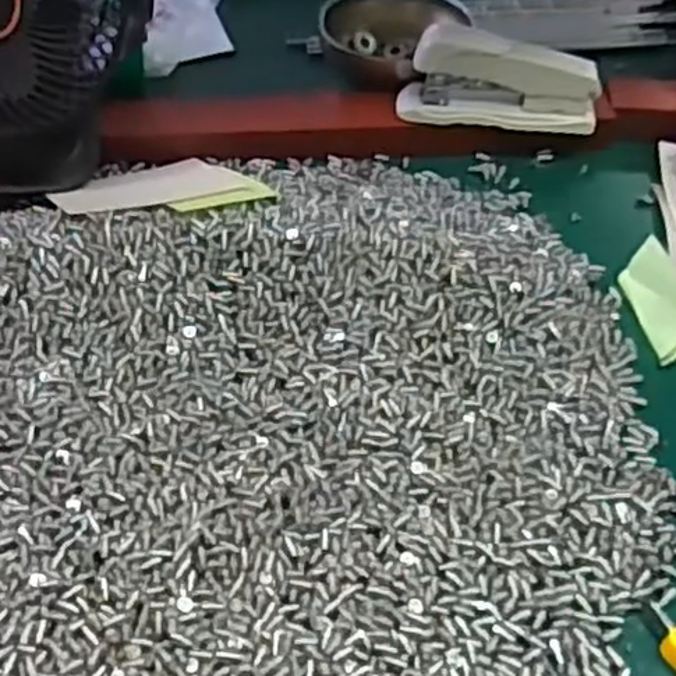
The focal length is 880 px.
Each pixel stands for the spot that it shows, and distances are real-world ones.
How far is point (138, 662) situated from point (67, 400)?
14.0cm

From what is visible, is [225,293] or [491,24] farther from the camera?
[491,24]

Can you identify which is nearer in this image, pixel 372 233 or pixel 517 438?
pixel 517 438

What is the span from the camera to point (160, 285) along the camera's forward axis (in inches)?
18.81

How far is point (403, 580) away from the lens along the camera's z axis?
38.8 centimetres

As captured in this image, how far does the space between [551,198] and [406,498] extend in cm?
26.5

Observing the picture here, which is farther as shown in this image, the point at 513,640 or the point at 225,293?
the point at 225,293

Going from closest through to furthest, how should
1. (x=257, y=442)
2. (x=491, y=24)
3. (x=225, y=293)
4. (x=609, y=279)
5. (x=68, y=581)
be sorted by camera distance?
(x=68, y=581) → (x=257, y=442) → (x=225, y=293) → (x=609, y=279) → (x=491, y=24)

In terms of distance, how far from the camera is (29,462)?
405 millimetres

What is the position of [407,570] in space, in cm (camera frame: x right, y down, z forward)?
(3.0, 10.4, 39.2)

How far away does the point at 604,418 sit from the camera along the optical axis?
45.9 cm

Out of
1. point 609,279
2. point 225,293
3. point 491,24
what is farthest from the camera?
point 491,24

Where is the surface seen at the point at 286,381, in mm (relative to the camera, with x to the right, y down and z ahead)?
(-27, 23, 457)

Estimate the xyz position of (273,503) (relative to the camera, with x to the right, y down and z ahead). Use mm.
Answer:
(-30, 76, 399)

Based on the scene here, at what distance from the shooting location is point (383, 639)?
14.36 inches

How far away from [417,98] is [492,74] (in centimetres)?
4.9

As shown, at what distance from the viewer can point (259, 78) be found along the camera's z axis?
2.253 feet

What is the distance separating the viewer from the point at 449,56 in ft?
1.92

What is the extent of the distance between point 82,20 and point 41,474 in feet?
0.92

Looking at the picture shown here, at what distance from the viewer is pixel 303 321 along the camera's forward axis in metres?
0.48

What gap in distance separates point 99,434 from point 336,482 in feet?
0.38

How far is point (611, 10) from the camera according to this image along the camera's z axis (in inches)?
30.13

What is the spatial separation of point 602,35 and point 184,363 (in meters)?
0.47
